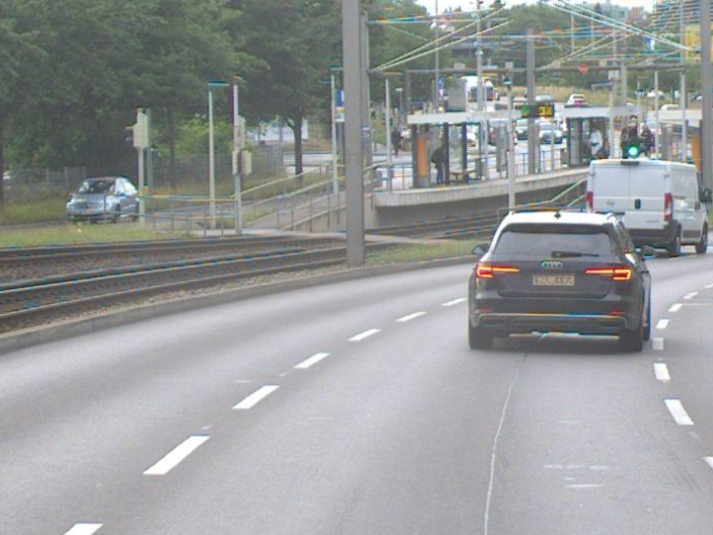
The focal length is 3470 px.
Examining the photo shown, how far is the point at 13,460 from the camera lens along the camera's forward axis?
1983 cm

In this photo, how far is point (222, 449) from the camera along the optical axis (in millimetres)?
21131

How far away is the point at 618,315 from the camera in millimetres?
33903

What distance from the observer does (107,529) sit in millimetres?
16055

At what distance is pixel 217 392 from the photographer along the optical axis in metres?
26.6

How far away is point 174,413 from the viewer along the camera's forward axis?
23926mm

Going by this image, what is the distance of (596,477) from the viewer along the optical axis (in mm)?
19057

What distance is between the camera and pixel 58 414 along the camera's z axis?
2369 centimetres

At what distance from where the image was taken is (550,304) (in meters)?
33.9
